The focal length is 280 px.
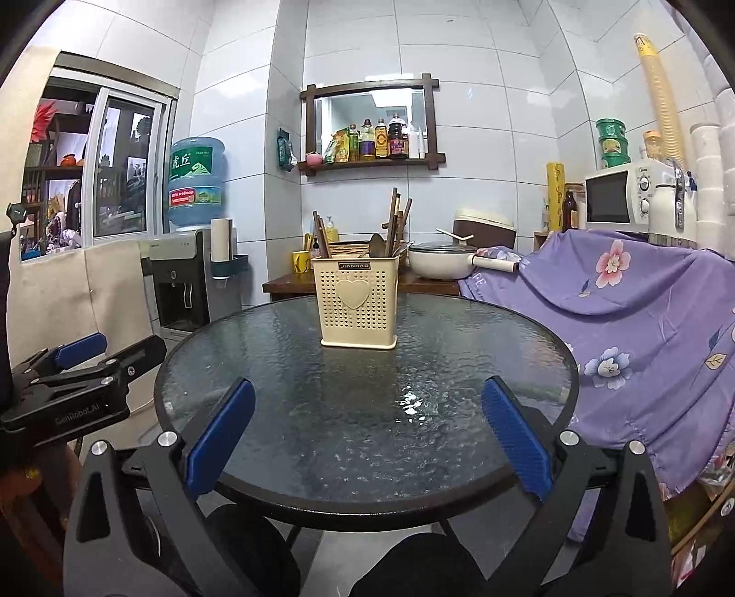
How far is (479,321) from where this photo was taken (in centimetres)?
60.5

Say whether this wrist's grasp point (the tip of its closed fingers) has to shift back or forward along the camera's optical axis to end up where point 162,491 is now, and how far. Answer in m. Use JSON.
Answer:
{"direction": "back", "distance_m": 0.084}

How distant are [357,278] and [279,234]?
966 millimetres

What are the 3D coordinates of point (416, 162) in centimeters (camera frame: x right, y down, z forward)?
(24.7, -67.4, 129.3)

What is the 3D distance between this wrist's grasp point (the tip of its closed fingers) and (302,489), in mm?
153

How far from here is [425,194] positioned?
138.5 centimetres

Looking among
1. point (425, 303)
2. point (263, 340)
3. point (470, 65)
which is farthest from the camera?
point (470, 65)

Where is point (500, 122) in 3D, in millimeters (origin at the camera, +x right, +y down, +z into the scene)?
(725, -951, 1205)

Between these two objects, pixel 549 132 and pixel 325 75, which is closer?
pixel 549 132

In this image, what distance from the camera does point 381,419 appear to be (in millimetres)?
297

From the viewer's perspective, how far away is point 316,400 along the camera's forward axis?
0.335 metres

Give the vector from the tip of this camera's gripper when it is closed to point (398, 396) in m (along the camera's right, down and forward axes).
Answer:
(0.038, 0.089, 0.212)

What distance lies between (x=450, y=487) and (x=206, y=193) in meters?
1.229

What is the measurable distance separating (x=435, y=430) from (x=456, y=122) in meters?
1.514

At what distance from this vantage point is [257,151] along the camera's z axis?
1076 millimetres

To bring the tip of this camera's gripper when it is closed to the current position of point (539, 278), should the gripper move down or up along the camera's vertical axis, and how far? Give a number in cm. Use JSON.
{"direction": "up", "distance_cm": 9.9}

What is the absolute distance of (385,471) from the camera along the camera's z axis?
0.217 metres

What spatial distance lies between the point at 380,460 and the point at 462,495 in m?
0.085

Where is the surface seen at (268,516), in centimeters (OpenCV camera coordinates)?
(-8.2, 18.5, 17.4)

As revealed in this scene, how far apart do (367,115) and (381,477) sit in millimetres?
1612

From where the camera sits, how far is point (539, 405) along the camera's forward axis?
0.285 m

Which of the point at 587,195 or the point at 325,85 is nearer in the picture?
the point at 587,195

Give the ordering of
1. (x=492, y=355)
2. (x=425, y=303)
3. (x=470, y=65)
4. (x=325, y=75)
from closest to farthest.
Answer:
(x=492, y=355) < (x=425, y=303) < (x=470, y=65) < (x=325, y=75)

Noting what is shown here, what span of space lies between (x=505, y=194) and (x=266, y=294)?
1.303 meters

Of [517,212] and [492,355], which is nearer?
[492,355]

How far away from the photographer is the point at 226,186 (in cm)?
113.6

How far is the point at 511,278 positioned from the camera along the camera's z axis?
908 millimetres
